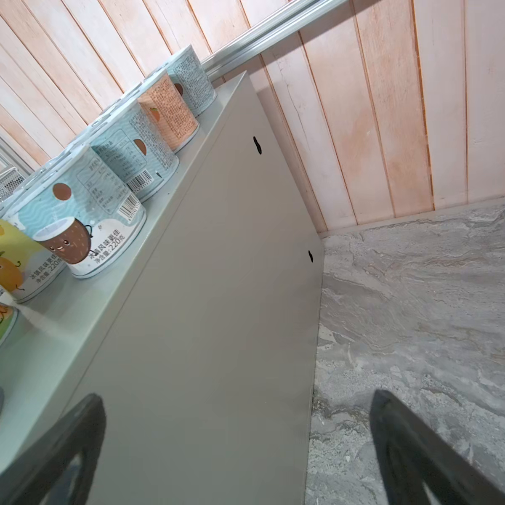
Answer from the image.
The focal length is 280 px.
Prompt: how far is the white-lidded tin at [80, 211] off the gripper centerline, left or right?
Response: 9.6 centimeters to the left

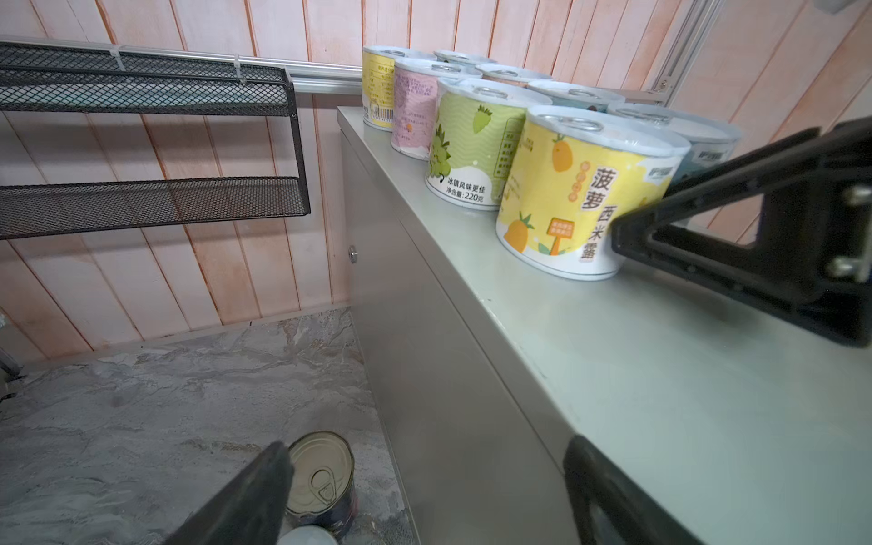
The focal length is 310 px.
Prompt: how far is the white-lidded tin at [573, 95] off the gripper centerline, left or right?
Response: 11.0 centimeters to the right

